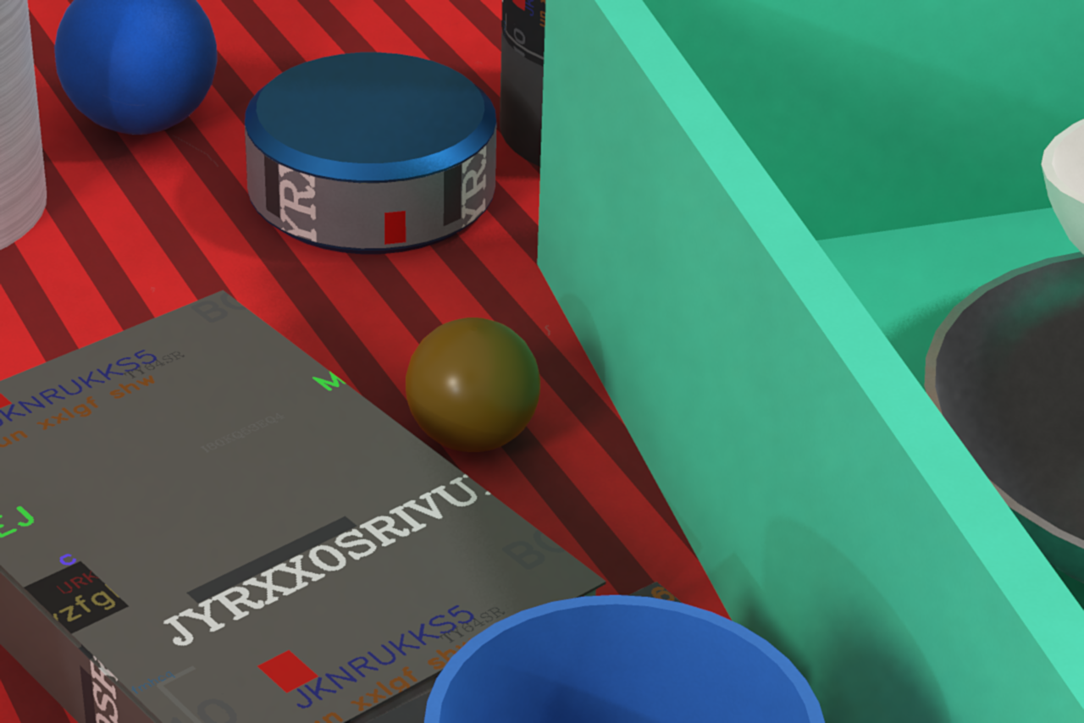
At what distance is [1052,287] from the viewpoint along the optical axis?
2.485 ft

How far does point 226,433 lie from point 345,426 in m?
0.03

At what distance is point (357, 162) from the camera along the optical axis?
808 millimetres

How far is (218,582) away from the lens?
643 mm

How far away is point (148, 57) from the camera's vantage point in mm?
852

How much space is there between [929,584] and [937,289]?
284 millimetres

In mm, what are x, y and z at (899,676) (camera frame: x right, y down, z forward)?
(82, 72, 568)

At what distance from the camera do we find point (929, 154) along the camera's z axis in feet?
2.73

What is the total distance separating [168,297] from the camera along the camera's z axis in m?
0.80

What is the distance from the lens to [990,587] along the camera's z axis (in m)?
0.51

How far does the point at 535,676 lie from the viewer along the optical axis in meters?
0.54

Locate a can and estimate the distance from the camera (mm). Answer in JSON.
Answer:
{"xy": [370, 152], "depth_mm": 813}

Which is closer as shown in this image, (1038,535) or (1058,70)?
(1038,535)

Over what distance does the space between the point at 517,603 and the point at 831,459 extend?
0.320ft

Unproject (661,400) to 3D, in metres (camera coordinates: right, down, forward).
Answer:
(0.034, 0.011, 0.714)

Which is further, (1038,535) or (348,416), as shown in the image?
(348,416)

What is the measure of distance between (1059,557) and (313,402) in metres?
0.21

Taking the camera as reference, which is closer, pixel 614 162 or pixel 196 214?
pixel 614 162
